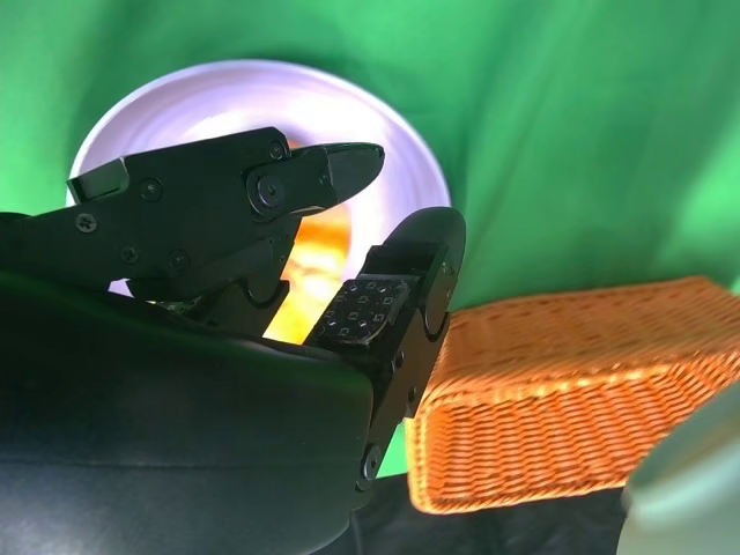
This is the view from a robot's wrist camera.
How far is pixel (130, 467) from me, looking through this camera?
0.066 m
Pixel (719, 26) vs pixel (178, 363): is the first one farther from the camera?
Yes
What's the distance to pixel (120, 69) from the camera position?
0.195 m
